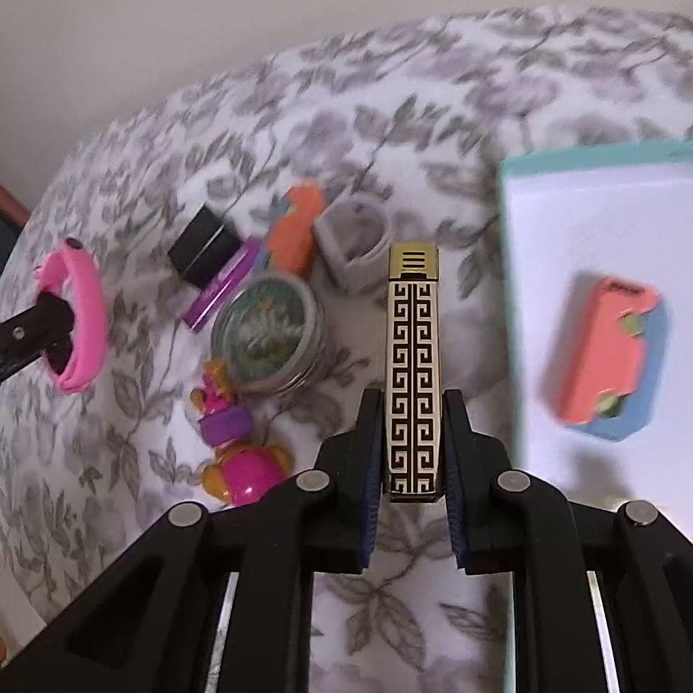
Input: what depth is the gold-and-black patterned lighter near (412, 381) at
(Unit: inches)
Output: 4.4 inches
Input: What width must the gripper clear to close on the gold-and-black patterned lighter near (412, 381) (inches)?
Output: 0.6 inches
